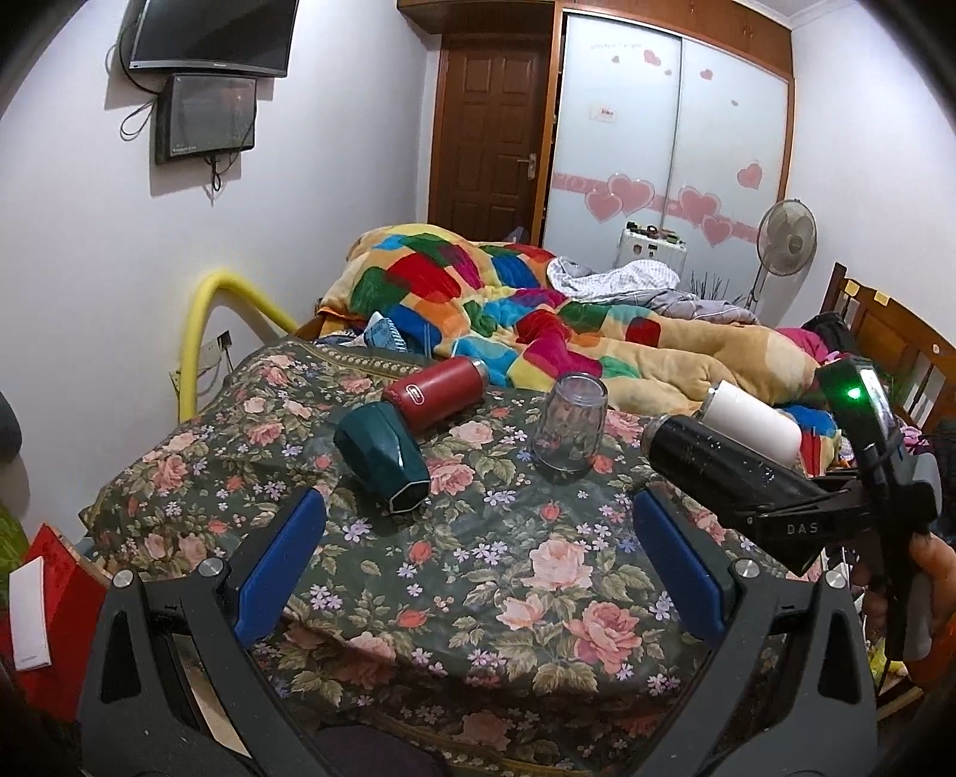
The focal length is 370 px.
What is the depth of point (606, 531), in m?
0.307
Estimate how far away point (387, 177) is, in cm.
212.3
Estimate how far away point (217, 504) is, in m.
0.328
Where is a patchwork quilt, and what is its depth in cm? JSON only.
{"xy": [456, 295], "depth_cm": 82.5}
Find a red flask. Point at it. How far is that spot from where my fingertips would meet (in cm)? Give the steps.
Where the fingertips would meet: pixel (478, 481), depth ≈ 13.1 cm
Red flask: pixel (443, 389), depth ≈ 39.6 cm
Forward = object depth − fingertip depth = 39.6 − 13.1 = 26.5 cm
Right of the fingertips ≈ -3.9 cm
Down from the fingertips ≈ -3.0 cm
Distance = √(forward² + right² + down²) = √(26.5² + (-3.9)² + (-3.0)²) = 27.0 cm
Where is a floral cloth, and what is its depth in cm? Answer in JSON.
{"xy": [502, 627], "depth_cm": 23.4}
